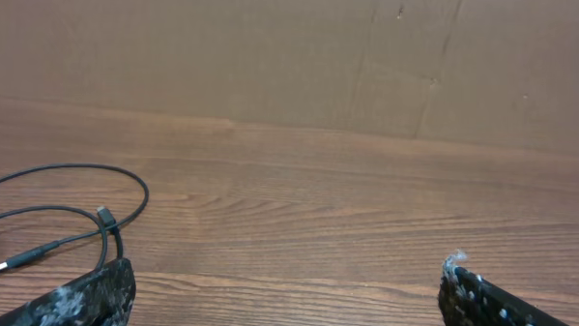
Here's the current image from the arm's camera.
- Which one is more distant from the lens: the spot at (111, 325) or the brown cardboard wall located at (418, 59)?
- The brown cardboard wall located at (418, 59)
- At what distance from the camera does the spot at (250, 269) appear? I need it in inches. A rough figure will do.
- Around 12 inches
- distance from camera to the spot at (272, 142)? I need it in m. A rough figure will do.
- Around 0.55 meters
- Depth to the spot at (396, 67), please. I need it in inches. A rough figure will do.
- Around 23 inches
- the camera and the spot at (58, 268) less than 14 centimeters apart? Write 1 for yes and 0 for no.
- 0
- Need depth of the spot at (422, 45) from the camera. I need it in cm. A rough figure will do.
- Around 57 centimeters
